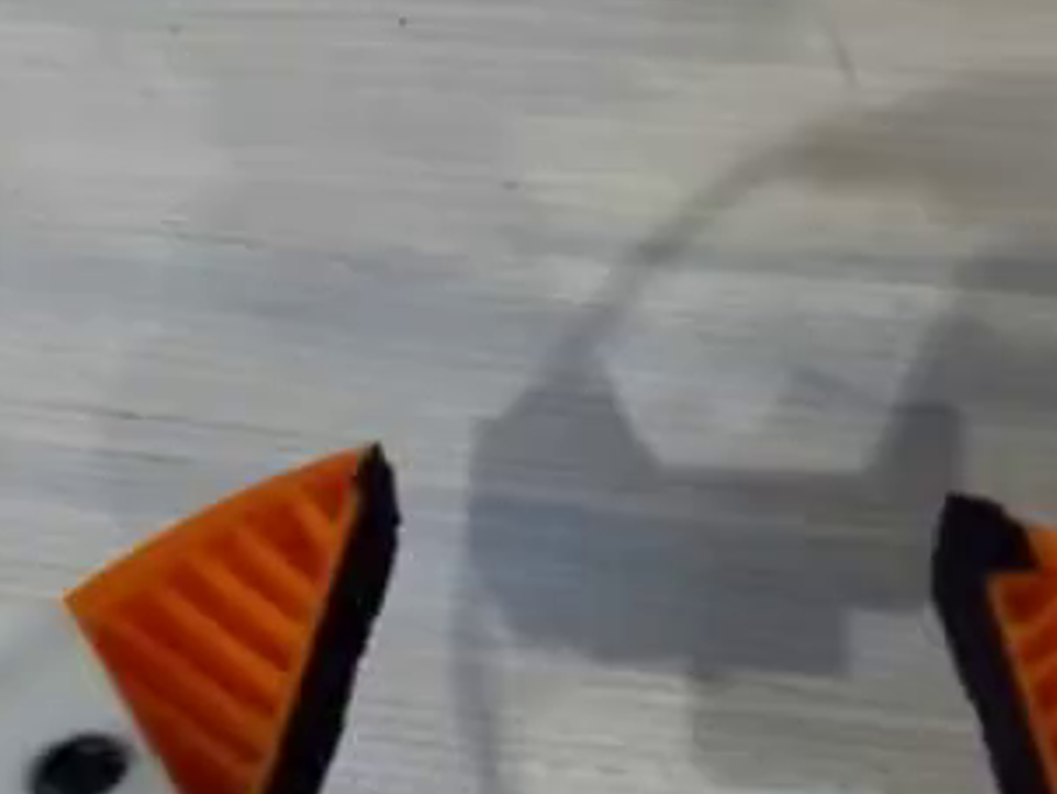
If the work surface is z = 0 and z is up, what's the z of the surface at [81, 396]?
0 mm.
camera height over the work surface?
273 mm.
